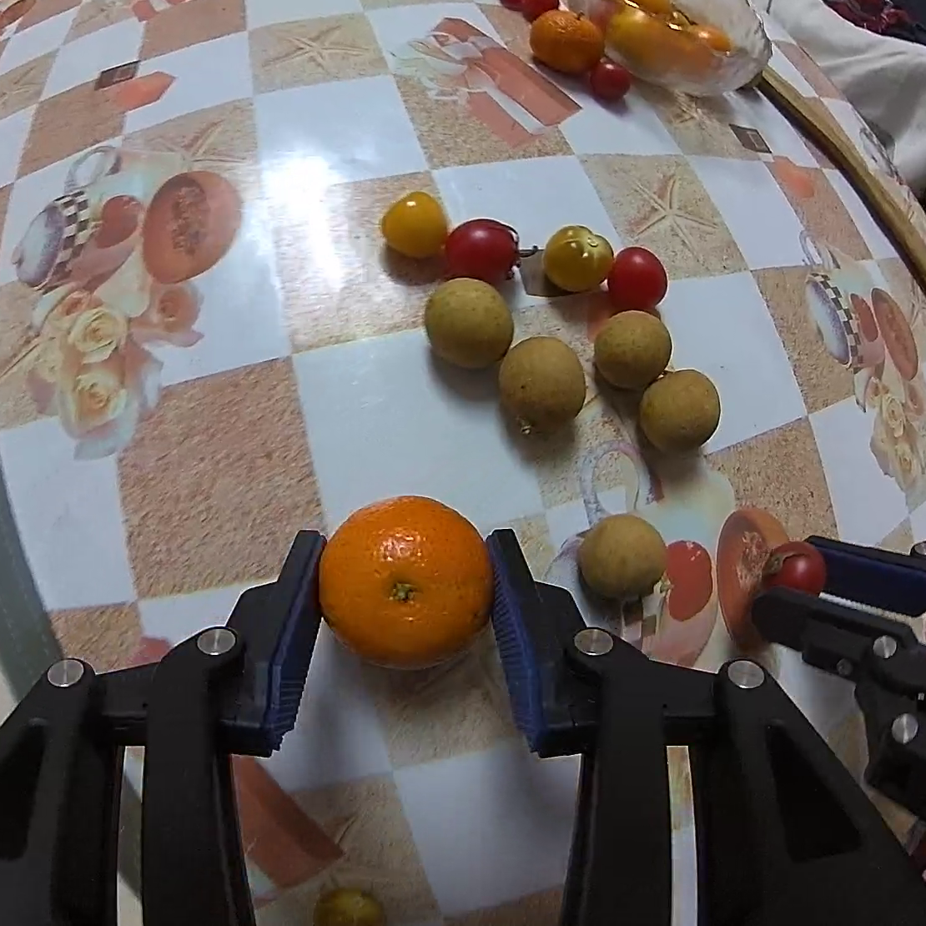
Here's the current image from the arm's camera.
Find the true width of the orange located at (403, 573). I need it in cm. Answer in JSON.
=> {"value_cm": 3.6}
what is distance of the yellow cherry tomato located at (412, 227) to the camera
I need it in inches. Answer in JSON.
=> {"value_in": 6.2}
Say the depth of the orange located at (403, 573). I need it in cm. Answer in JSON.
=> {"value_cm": 9.7}
